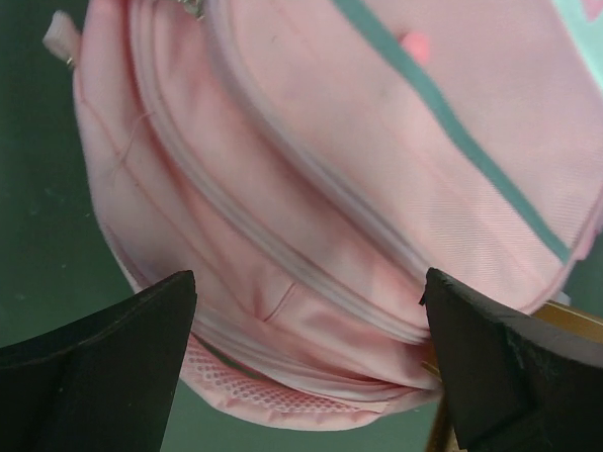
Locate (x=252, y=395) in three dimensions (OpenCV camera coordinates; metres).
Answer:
(-0.021, 0.073, 0.169)

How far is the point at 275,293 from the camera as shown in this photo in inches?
6.29

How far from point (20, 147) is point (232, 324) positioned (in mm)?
140

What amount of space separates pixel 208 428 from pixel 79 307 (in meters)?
0.10

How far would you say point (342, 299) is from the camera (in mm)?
161

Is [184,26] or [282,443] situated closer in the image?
[184,26]

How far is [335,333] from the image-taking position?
16.8 centimetres

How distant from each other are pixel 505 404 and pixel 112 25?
17.0 centimetres

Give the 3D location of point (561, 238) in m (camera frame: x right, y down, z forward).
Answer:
(0.137, 0.006, 0.206)

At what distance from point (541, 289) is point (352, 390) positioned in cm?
11.0

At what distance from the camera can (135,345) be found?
0.10 metres

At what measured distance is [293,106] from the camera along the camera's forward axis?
0.15m

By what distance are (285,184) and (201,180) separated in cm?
3.2

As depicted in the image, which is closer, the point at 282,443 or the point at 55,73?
the point at 55,73

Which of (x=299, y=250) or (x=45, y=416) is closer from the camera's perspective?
(x=45, y=416)

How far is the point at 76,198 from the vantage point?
0.674 ft

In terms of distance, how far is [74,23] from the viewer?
204 mm

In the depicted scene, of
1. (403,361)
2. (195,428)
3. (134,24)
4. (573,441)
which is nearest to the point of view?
(573,441)

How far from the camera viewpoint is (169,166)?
0.15 metres

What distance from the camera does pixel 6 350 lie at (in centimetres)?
7.9

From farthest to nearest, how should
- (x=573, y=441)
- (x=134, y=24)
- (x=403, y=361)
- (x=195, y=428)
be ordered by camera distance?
1. (x=195, y=428)
2. (x=403, y=361)
3. (x=134, y=24)
4. (x=573, y=441)

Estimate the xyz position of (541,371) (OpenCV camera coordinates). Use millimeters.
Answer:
(45, 27, 73)

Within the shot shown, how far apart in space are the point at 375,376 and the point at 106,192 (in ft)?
0.45
